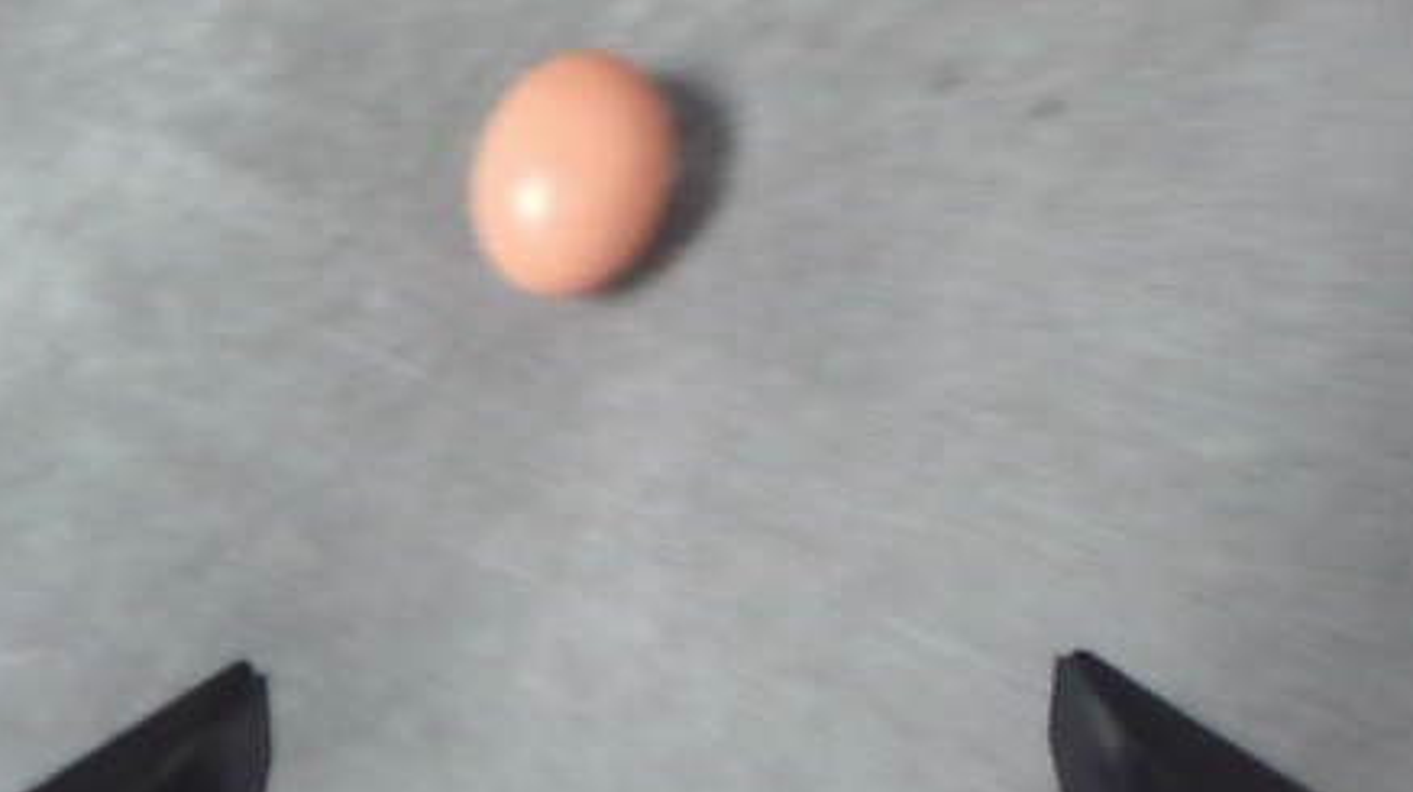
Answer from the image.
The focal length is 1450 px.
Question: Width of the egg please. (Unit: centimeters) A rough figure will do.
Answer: 5

